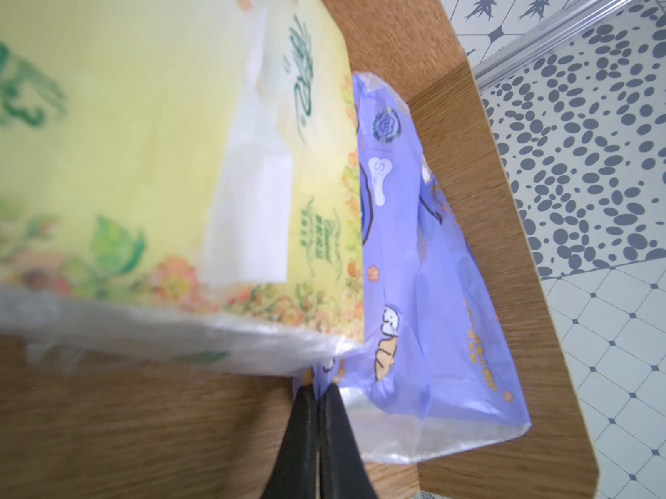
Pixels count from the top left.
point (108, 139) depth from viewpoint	3.9 cm.
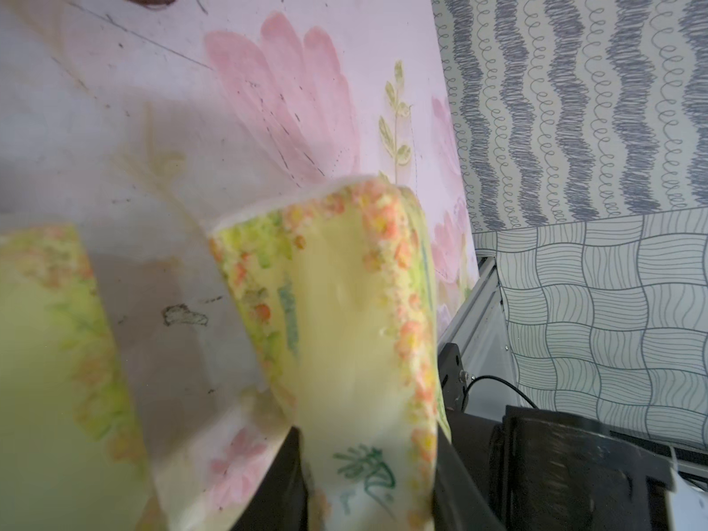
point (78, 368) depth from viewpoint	6.4 cm.
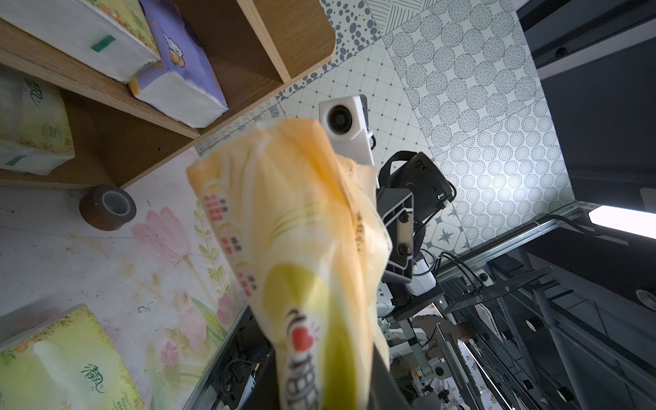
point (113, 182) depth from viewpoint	34.7 cm.
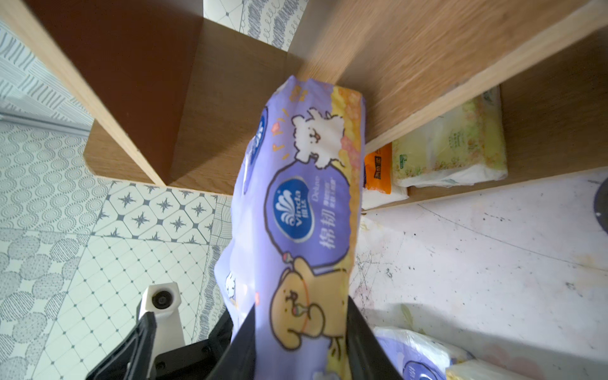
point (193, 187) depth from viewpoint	28.3 cm.
